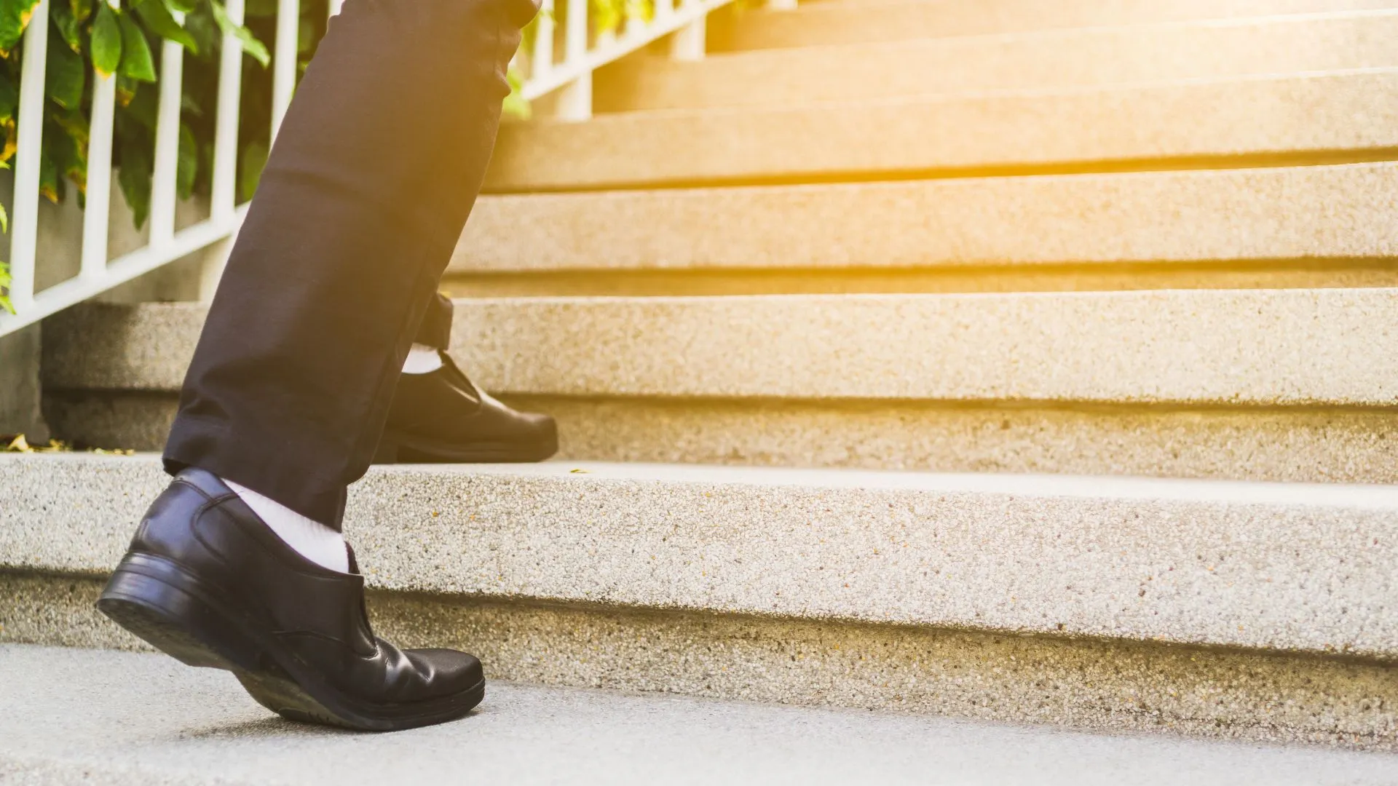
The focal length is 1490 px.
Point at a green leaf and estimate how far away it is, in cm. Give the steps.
Location: (136, 179)
Edges: (132, 139), (139, 228)
Span in the image = √((139 − 132)² + (228 − 139)²) = 89 px
Actual span ≈ 11.0 cm
Depth = focal length × actual span ÷ span in the image = 1490 × 11.0 ÷ 89 = 184.2 cm
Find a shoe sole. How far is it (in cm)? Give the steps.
Location: (250, 652)
Edges: (108, 585), (460, 716)
Span in the image = √((460 − 108)² + (716 − 585)²) = 376 px
Actual span ≈ 26.0 cm
Depth = focal length × actual span ÷ span in the image = 1490 × 26.0 ÷ 376 = 103.0 cm
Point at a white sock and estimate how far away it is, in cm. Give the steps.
Location: (298, 530)
Edges: (224, 482), (349, 565)
Span in the image = √((349 − 224)² + (565 − 482)²) = 150 px
Actual span ≈ 10.8 cm
Depth = focal length × actual span ÷ span in the image = 1490 × 10.8 ÷ 150 = 107.3 cm
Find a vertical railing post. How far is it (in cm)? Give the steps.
Location: (167, 140)
Edges: (161, 247), (178, 12)
Span in the image = √((178 − 161)² + (247 − 12)²) = 236 px
Actual span ≈ 28.3 cm
Depth = focal length × actual span ÷ span in the image = 1490 × 28.3 ÷ 236 = 178.7 cm
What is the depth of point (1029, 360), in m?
1.55
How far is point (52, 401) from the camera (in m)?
1.82
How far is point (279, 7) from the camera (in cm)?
191.1
